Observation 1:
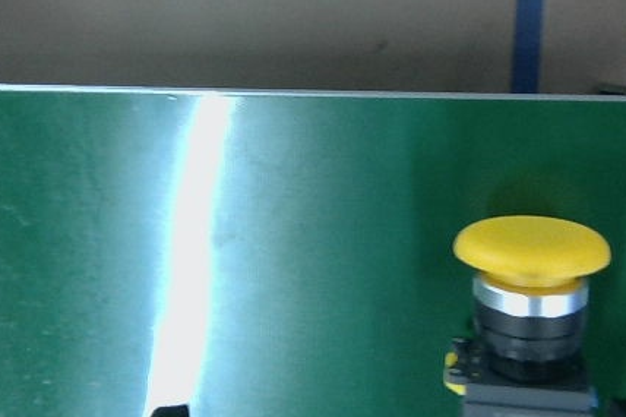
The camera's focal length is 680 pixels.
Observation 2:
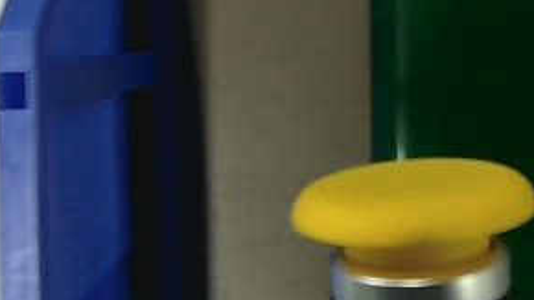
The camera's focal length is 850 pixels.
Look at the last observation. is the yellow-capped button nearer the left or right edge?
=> Right.
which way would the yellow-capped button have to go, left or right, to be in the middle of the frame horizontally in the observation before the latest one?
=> Left.
